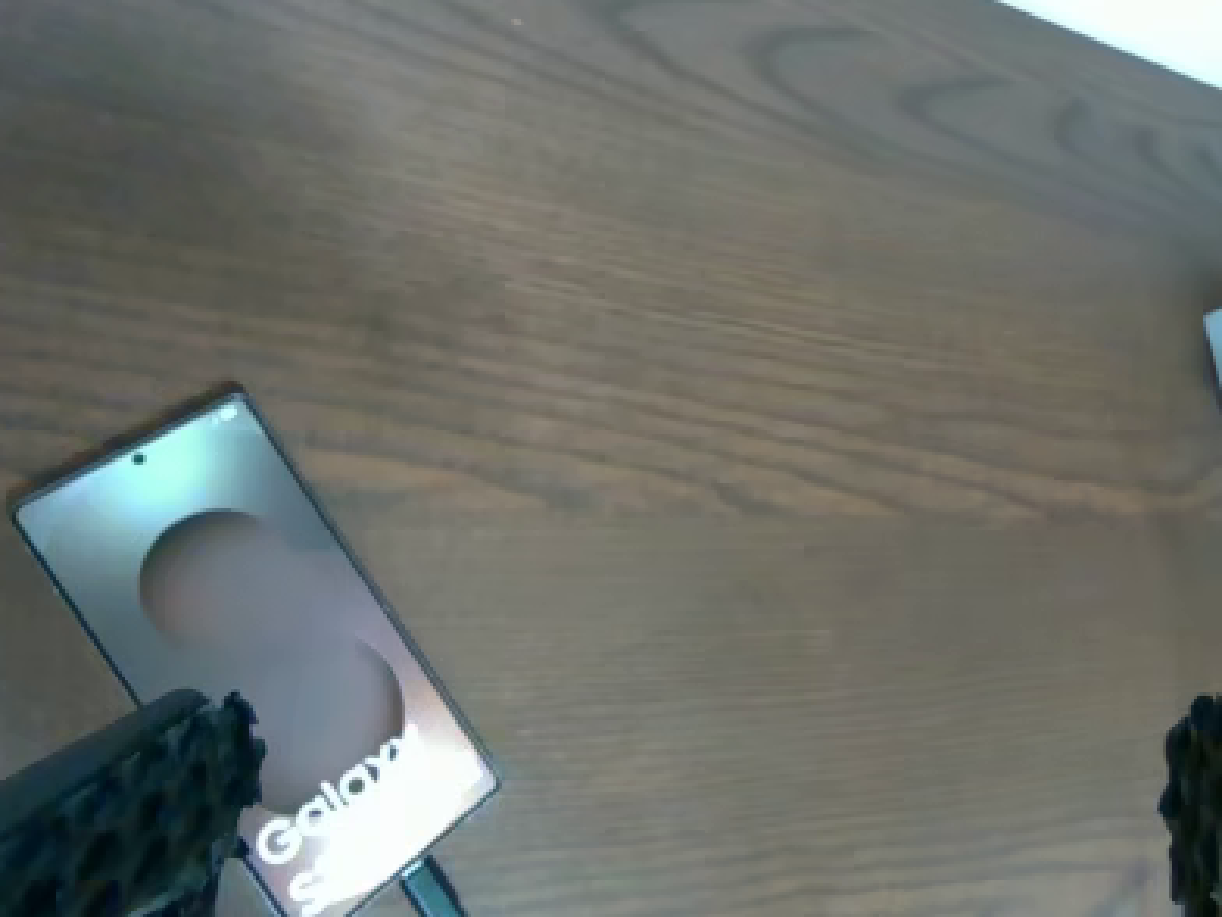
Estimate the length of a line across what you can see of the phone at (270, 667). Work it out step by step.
Actual span ≈ 16.3 cm
Endpoints: (118, 441), (404, 866)
Span in the image = sqrt((404 - 118)^2 + (866 - 441)^2) = 512 px
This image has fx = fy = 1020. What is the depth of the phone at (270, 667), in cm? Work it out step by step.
Depth = focal length * actual span / span in the image = 1020 * 16.3 / 512 = 32.5 cm
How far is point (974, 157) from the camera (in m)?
0.614
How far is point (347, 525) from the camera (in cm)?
35.7
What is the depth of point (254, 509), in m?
0.332
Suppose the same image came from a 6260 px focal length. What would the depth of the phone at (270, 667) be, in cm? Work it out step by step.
Depth = focal length * actual span / span in the image = 6260 * 16.3 / 512 = 199.3 cm
